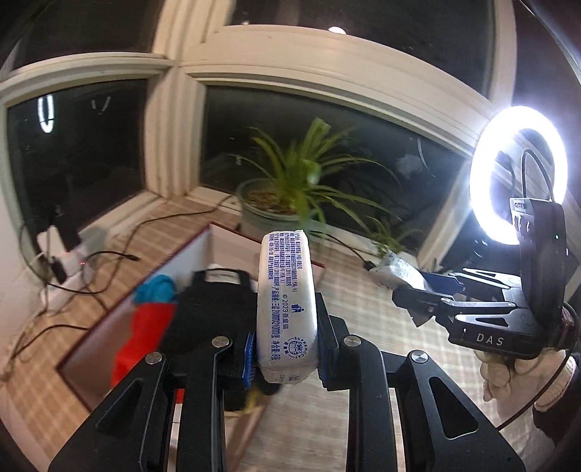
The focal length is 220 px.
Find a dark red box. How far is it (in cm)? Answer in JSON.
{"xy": [119, 308], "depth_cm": 18.3}
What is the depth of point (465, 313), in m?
0.113
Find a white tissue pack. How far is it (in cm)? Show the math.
Pixel: (286, 308)
Endpoints: (257, 308), (316, 306)
Span in the image = sqrt((316 - 257)^2 + (308 - 306)^2) = 59 px
Real span: about 2.6 cm
Distance from the camera = focal length * real span / span in the image = 220 * 2.6 / 59 = 9.7 cm
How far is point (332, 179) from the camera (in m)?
0.479
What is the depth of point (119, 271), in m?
0.322
